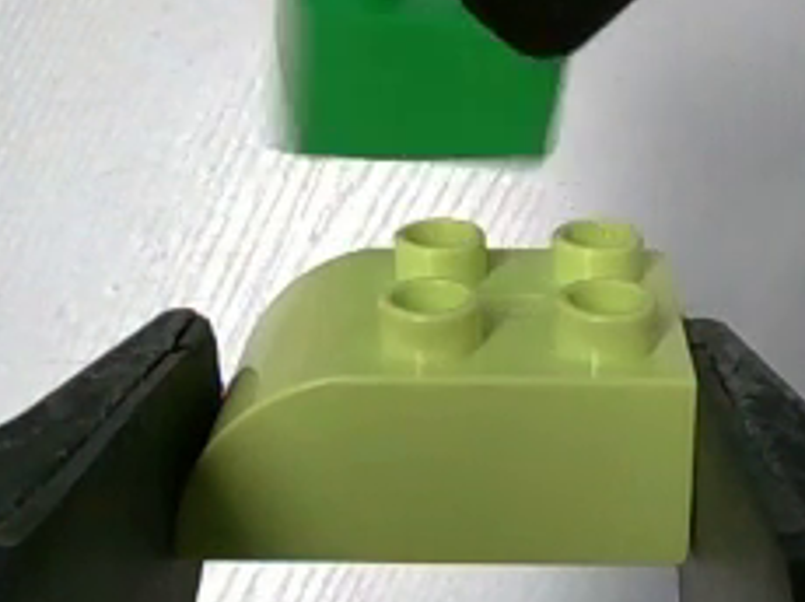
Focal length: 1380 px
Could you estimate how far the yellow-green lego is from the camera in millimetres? Around 119 mm.
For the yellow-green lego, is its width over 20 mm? yes
